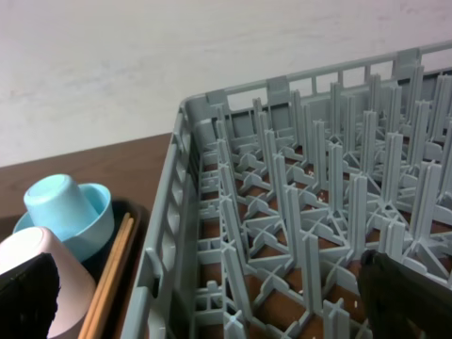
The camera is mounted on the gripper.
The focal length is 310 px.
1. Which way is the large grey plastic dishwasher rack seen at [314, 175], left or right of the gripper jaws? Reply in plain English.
Hmm, right.
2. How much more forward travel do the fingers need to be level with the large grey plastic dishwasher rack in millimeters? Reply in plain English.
273 millimetres in the pointing direction.
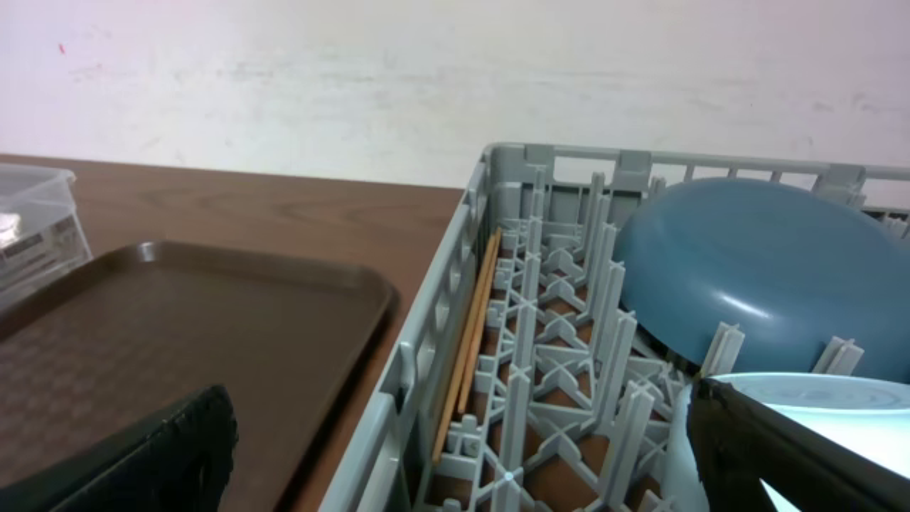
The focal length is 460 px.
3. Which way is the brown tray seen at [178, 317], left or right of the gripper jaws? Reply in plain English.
Hmm, left.
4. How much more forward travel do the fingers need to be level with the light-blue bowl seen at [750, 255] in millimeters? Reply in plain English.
189 millimetres in the pointing direction.
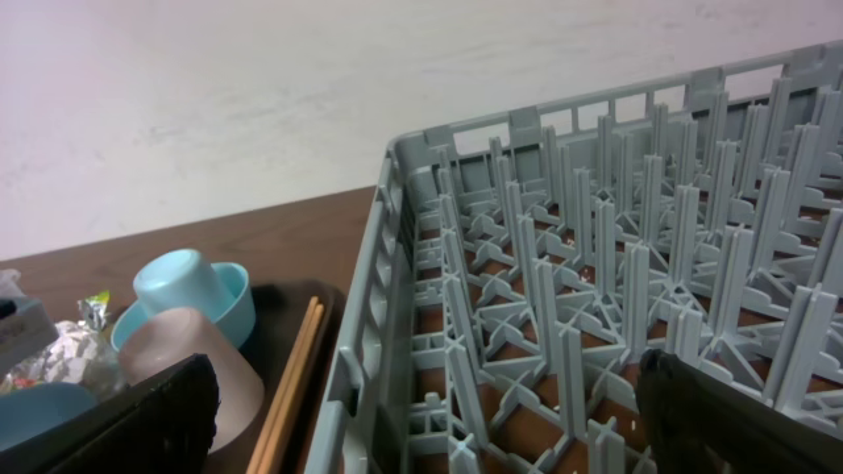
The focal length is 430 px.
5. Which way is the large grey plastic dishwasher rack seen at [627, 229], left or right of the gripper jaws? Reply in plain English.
Hmm, right.
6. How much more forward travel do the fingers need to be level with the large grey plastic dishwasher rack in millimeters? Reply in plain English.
292 millimetres in the pointing direction.
